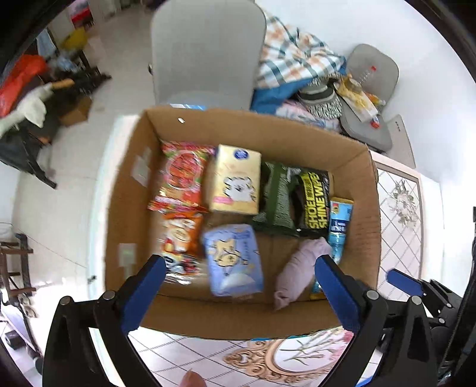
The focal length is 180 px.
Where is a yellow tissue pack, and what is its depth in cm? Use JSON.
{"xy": [235, 178], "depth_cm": 23.1}
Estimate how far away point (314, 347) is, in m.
0.245
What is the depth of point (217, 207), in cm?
22.3
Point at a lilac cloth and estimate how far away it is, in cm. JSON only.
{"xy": [297, 267], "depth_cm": 22.0}
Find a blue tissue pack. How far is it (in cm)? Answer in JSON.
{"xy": [233, 259], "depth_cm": 22.7}
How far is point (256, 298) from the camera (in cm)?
24.3
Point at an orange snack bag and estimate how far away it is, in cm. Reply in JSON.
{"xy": [179, 238], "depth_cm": 20.7}
